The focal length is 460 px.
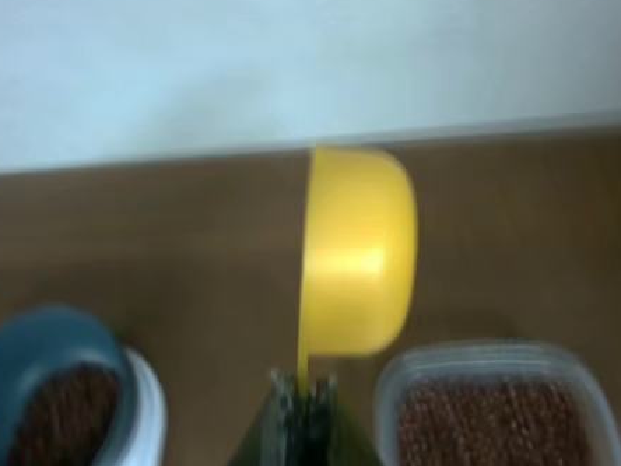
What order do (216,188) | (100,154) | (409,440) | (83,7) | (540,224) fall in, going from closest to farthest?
1. (409,440)
2. (83,7)
3. (540,224)
4. (216,188)
5. (100,154)

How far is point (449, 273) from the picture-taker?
18.10 inches

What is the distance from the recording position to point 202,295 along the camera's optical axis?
0.490 meters

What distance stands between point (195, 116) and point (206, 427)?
34.5 centimetres

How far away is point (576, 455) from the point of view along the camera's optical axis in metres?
0.326

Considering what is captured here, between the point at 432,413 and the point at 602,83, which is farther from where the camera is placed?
the point at 602,83

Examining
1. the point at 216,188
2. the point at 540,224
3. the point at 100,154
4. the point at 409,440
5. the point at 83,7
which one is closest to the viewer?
the point at 409,440

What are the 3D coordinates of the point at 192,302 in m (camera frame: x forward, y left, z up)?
(0.488, 0.127, -0.075)

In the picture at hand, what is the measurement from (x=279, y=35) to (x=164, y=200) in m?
0.248

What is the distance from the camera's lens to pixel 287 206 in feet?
1.748

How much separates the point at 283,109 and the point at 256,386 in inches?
12.05

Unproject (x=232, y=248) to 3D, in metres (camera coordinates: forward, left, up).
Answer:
(0.514, 0.088, -0.017)

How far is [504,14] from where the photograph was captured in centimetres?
41.9

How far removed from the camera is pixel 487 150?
53.0 cm

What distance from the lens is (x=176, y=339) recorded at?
469 mm

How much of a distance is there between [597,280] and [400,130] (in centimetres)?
26.7

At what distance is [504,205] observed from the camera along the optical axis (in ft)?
1.607

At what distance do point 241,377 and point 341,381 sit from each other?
0.319ft

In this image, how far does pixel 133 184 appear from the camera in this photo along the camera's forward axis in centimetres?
58.9

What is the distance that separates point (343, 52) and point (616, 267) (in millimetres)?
342

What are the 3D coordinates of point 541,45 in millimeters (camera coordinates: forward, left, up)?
(446, -230, 186)

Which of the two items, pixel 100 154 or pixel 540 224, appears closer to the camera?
pixel 540 224
